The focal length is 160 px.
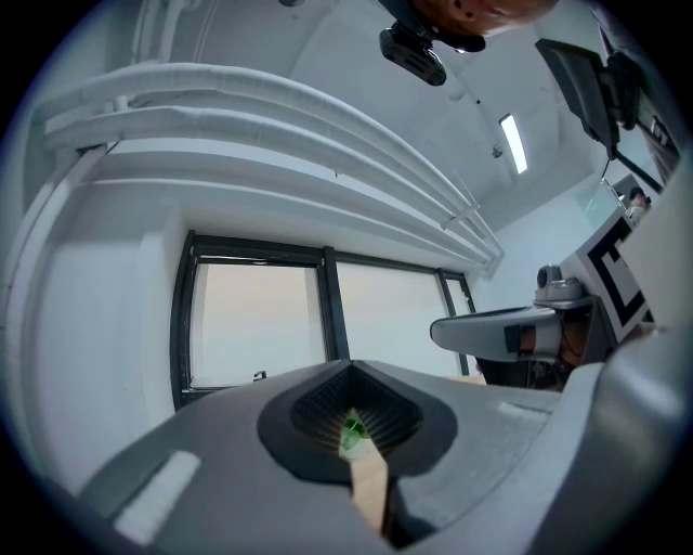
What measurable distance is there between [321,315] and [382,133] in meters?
1.06

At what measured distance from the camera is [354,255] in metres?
1.30

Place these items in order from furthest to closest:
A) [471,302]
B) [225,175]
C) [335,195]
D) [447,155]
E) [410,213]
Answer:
[471,302] → [447,155] → [410,213] → [335,195] → [225,175]

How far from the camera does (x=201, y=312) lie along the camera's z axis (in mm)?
667

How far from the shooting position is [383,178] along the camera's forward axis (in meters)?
0.87

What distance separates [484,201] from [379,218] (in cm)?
331.2

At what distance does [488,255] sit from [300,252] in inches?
126.26

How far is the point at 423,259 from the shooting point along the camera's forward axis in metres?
1.64

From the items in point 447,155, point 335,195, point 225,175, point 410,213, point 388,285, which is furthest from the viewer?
point 447,155

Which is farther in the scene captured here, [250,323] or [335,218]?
[335,218]

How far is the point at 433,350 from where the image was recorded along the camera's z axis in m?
1.45

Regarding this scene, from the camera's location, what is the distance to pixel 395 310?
1.36 m

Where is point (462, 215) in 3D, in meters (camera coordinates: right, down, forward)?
(1.043, -0.567, 1.251)

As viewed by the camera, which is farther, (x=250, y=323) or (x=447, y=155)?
(x=447, y=155)

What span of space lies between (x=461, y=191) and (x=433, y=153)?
3.819ft

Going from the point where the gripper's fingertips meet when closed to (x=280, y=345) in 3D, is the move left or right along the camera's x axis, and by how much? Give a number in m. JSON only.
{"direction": "left", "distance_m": 0.375}

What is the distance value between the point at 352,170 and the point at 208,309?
3.465 feet

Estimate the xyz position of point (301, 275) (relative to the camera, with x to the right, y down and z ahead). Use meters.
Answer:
(-0.303, -0.011, 1.047)

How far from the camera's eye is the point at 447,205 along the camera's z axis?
47.05 inches

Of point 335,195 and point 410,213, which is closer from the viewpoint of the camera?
point 335,195

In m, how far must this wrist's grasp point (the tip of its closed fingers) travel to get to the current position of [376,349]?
1.13

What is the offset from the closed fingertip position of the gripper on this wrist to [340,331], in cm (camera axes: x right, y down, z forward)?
(-5.2, 27.0, 84.8)

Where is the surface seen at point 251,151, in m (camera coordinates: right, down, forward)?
(-0.503, -0.664, 0.658)

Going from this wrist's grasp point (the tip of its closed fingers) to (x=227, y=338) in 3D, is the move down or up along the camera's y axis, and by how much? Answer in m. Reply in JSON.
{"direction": "down", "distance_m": 0.259}

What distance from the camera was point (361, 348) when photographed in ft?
3.47

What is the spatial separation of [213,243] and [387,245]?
1.18 m

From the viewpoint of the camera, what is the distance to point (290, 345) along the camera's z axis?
85.5 cm
